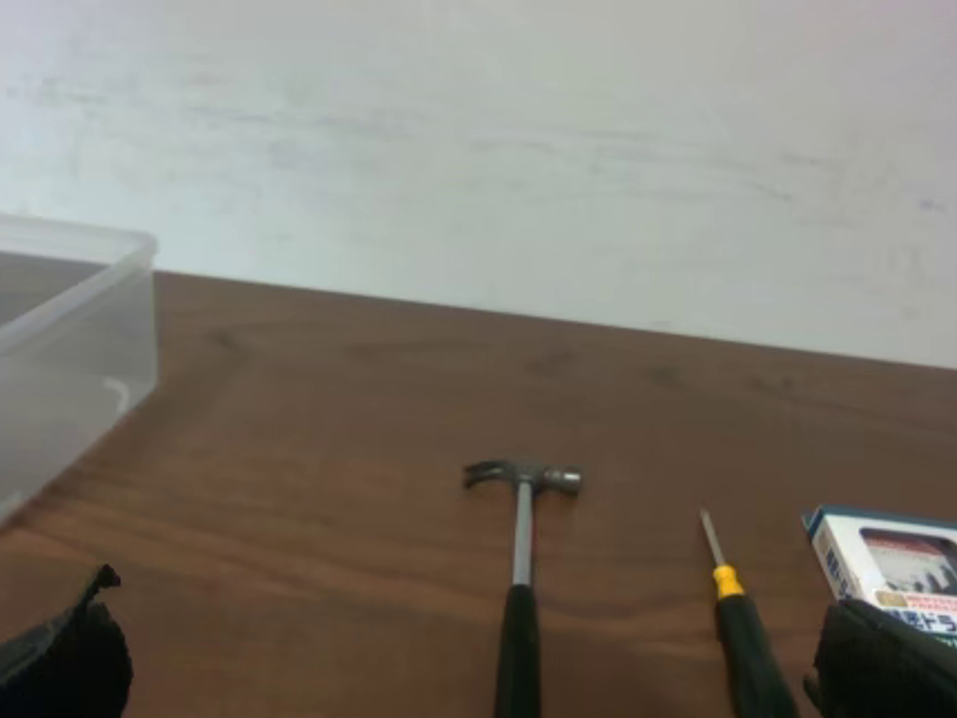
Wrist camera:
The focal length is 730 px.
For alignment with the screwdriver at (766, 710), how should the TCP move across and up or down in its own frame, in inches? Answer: The alignment correction needed for the screwdriver at (766, 710) in the gripper's frame is 4.6 inches right and 6.1 inches down.
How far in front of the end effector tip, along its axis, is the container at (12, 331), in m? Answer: Along the tool axis, the container at (12, 331) sits beyond the tool tip by 0.229 meters.
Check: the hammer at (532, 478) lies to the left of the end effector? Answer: Nope
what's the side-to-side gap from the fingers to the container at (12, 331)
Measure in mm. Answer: The left/right gap between the gripper fingers and the container at (12, 331) measures 202 millimeters left.
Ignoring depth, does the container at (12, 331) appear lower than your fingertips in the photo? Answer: Nope.
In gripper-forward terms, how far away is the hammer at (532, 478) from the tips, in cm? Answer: The remaining forward travel before the fingers are even with the hammer at (532, 478) is 28.2 centimeters.
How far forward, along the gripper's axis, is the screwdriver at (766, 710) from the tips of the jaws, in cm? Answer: For the fingertips to be even with the screwdriver at (766, 710), the arm must advance 13.3 centimeters.
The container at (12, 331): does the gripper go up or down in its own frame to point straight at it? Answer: For pointing at the container at (12, 331), the required vertical shift in the gripper frame is down.
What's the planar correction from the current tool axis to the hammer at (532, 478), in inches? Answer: The sideways and vertical offset from the gripper's axis to the hammer at (532, 478) is 1.4 inches right and 5.5 inches down.
